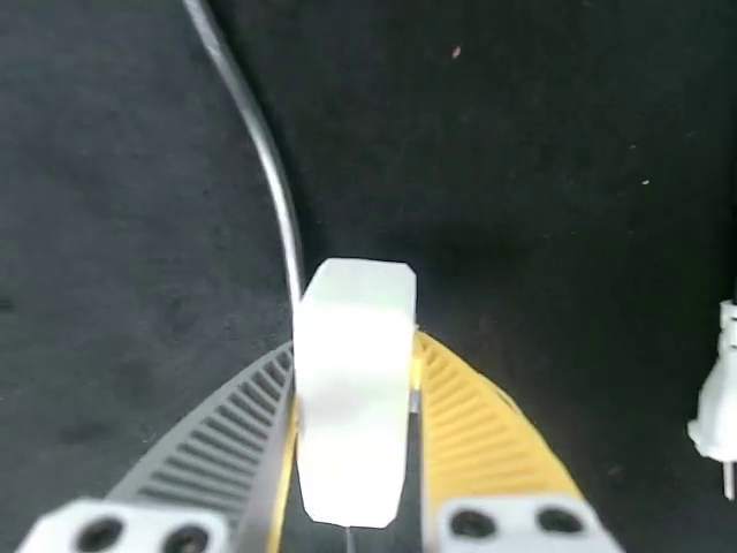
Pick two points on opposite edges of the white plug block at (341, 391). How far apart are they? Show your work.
Physical size ≈ 2.2 cm
Endpoints: (296, 389), (408, 395)
Size in pixels = sqrt((408 - 296)^2 + (395 - 389)^2) = 112 px
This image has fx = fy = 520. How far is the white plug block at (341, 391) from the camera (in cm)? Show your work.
Distance from the camera = focal length * physical size / size in pixels = 520 * 2.2 / 112 = 10.2 cm
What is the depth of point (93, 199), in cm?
12.8
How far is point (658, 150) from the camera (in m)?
0.12
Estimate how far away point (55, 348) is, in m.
0.14
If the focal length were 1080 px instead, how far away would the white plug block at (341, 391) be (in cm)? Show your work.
Distance from the camera = focal length * physical size / size in pixels = 1080 * 2.2 / 112 = 21.2 cm
